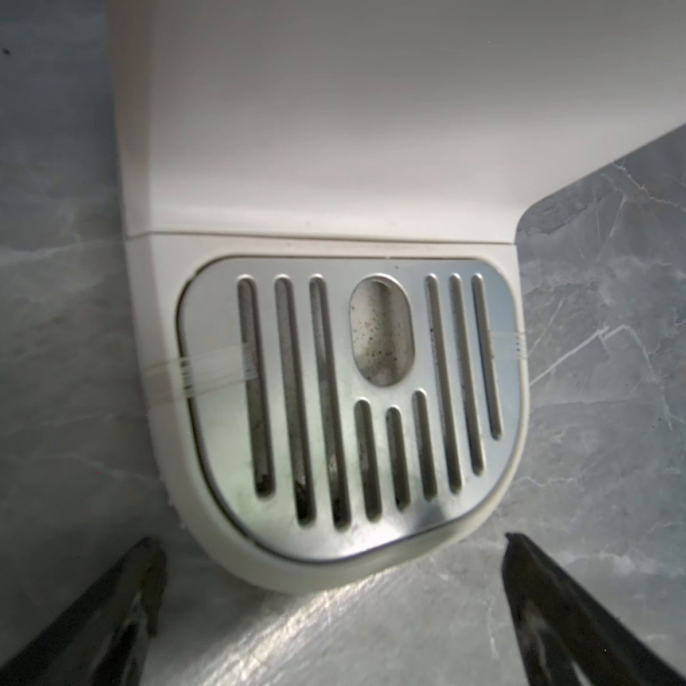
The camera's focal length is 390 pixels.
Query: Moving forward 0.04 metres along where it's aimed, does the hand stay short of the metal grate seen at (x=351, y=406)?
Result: no
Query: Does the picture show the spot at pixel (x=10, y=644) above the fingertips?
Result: No.
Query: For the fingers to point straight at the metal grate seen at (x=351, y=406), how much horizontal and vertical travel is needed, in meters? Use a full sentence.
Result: In its own frame, the gripper should go toward the metal grate seen at (x=351, y=406) by 0.004 metres right and 0.031 metres up.
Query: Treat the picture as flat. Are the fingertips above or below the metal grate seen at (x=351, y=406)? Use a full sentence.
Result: In the picture, the fingertips are below the metal grate seen at (x=351, y=406).
